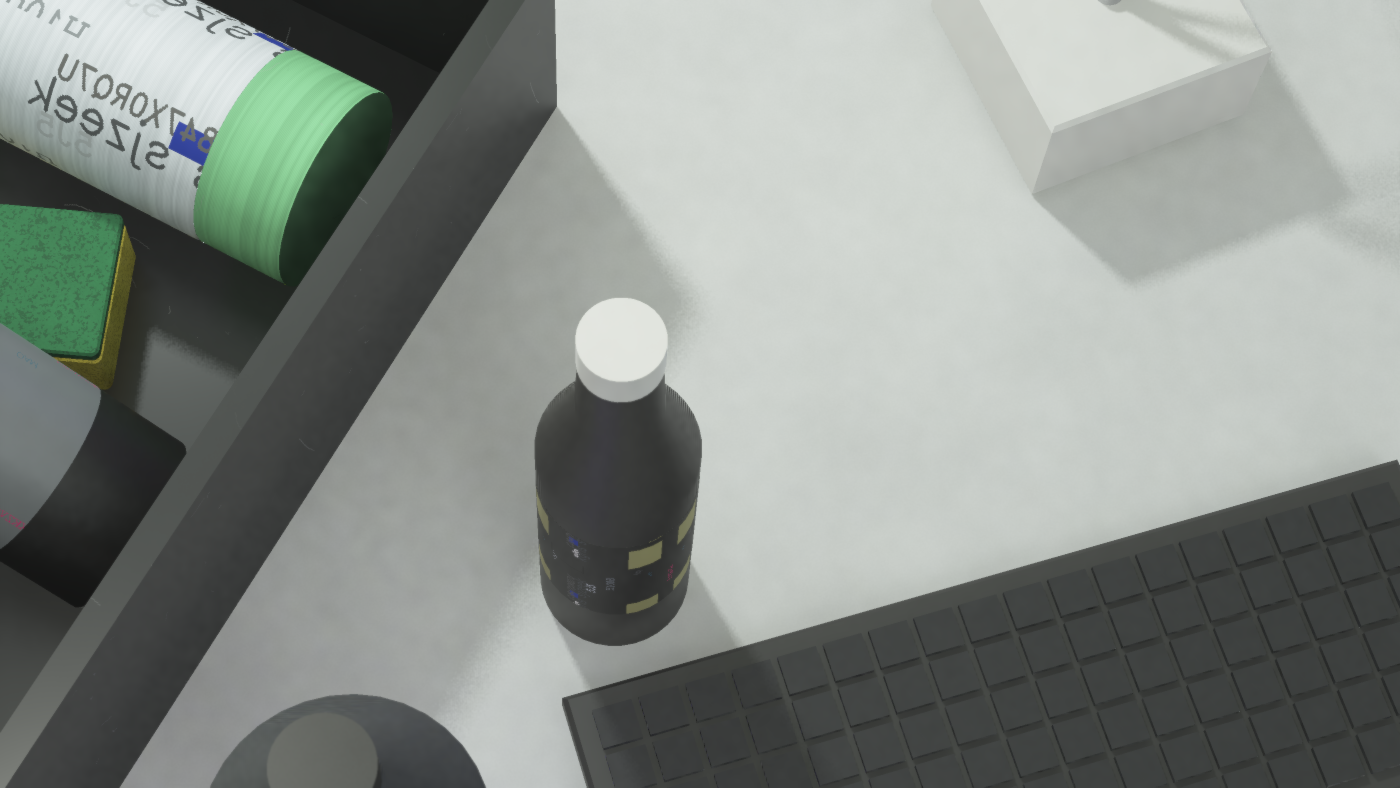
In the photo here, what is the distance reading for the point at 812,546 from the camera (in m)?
1.084

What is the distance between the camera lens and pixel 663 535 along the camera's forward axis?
0.961m

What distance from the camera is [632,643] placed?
3.491ft

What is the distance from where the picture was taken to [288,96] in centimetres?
105.4

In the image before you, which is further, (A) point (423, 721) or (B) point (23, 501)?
(B) point (23, 501)

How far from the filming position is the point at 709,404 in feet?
3.632

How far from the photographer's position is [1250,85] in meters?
1.143

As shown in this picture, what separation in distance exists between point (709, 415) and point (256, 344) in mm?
191

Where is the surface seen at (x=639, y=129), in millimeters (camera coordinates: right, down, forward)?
(-26, -115, 1157)

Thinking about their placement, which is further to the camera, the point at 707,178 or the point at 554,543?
the point at 707,178

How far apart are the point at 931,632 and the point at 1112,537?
0.093 meters

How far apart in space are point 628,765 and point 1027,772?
0.155 meters

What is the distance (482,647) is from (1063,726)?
0.232 metres

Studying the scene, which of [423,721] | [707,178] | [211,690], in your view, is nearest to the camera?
[423,721]

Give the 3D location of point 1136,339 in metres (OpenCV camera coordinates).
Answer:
(0.185, -0.023, 1.126)

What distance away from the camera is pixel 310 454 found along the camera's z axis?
1061mm

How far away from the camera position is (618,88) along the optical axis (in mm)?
1165

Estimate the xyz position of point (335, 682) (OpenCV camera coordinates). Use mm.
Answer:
(-144, 114, 1053)

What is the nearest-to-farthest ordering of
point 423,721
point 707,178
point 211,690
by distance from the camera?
point 423,721 → point 211,690 → point 707,178

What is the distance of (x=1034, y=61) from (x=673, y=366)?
19.7 centimetres

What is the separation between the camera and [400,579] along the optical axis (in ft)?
3.515

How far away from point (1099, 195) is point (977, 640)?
21.8 centimetres
